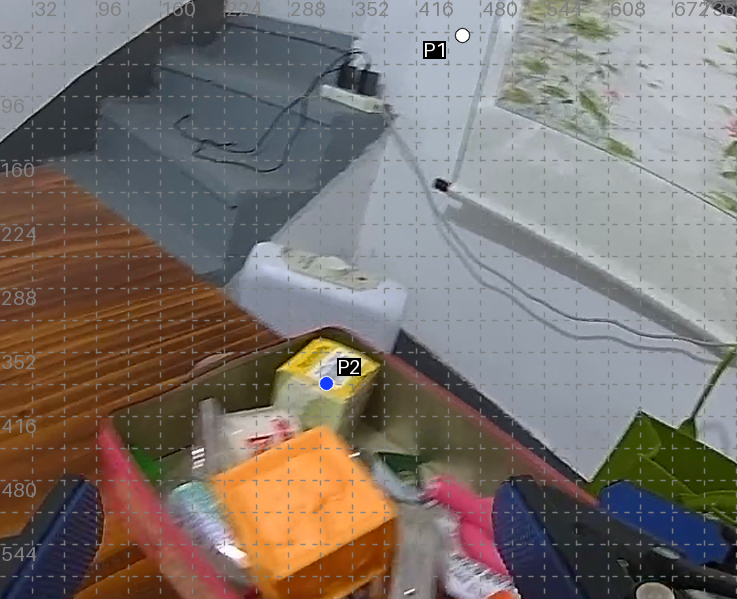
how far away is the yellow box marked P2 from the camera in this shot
0.317 m
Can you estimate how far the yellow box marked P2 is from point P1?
1.134 m
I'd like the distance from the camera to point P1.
1.201 m
